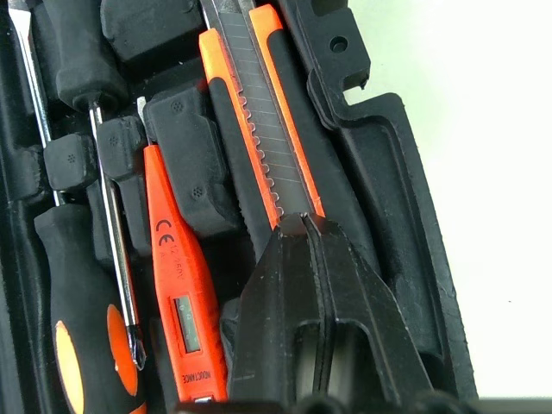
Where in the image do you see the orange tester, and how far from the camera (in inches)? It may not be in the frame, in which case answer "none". (177,284), 3.8 inches
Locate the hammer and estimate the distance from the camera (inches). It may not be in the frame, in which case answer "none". none
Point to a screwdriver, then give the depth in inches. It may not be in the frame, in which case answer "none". (82,302), 4.1 inches
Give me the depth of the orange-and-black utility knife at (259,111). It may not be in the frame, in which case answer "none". 4.0 inches.
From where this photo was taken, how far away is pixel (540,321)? 3.8 inches.
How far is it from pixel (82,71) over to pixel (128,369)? 3.8 inches.
